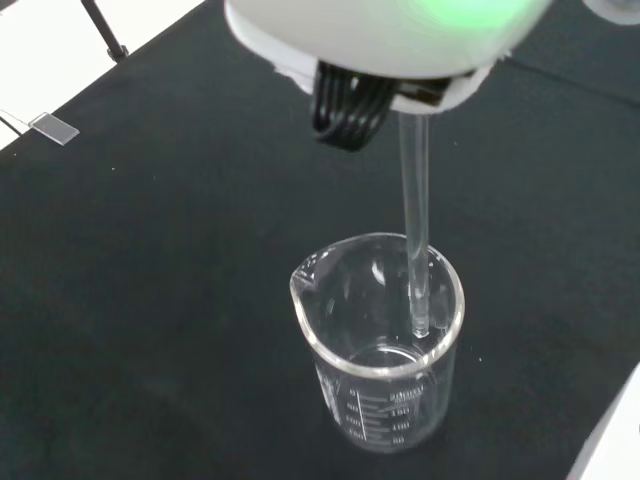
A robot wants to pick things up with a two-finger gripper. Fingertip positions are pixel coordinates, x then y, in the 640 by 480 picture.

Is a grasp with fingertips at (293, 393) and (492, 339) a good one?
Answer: Yes

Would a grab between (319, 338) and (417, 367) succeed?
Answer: No

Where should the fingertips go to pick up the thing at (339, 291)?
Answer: [[277, 341], [485, 325]]

